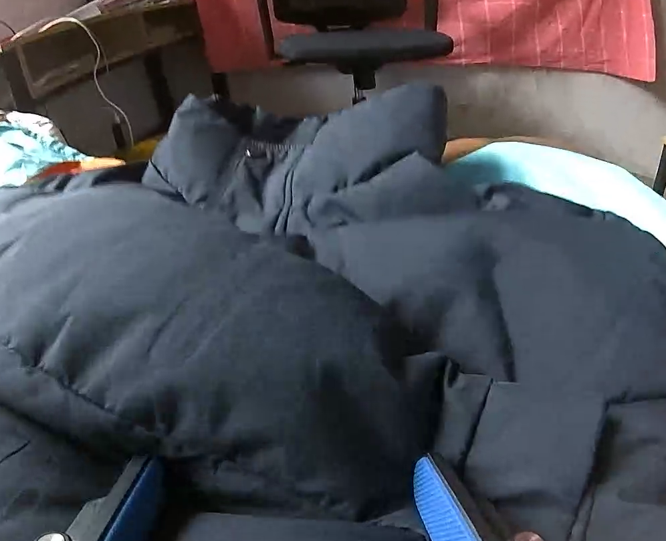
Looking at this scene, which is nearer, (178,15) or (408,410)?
(408,410)

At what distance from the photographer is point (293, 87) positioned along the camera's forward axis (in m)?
1.677

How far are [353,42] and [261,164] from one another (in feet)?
3.195

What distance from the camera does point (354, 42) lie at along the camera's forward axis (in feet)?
3.497

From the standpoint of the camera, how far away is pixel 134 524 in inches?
2.82

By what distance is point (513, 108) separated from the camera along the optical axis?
154.5 cm

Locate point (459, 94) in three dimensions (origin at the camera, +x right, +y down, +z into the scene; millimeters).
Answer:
(538, -759, 1573)

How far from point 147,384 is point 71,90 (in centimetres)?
103.7

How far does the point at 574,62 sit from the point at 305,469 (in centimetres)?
186.3

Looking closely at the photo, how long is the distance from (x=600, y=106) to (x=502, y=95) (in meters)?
0.454

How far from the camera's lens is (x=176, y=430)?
9.8 centimetres

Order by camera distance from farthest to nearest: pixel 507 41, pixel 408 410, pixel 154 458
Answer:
pixel 507 41 → pixel 408 410 → pixel 154 458

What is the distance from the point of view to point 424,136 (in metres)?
0.246

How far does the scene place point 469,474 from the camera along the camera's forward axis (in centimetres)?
10.6

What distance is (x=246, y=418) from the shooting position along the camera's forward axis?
10.1cm

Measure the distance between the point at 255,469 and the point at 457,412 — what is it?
64mm

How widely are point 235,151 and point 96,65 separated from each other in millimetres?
906

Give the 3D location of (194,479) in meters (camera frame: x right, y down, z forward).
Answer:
(-0.038, 0.056, 0.097)

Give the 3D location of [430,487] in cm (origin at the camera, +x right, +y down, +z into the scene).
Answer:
(2.7, 5.5, 9.3)

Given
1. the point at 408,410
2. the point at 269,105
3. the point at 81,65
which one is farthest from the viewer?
the point at 269,105

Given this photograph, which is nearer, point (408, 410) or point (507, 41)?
point (408, 410)

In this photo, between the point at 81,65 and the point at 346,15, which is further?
the point at 346,15

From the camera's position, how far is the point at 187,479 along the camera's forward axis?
97 millimetres
